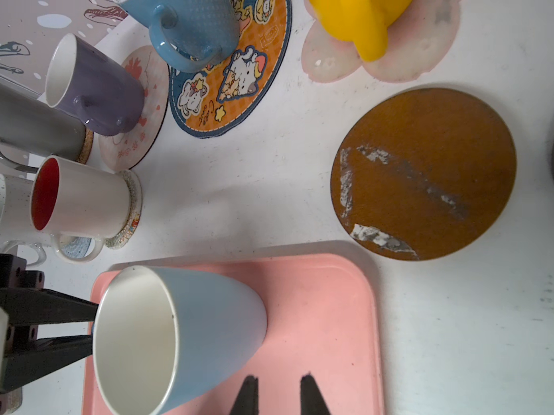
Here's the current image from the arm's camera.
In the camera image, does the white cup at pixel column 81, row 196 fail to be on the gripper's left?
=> no
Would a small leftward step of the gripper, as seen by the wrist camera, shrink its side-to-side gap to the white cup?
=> yes
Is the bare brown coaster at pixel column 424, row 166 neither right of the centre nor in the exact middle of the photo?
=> no
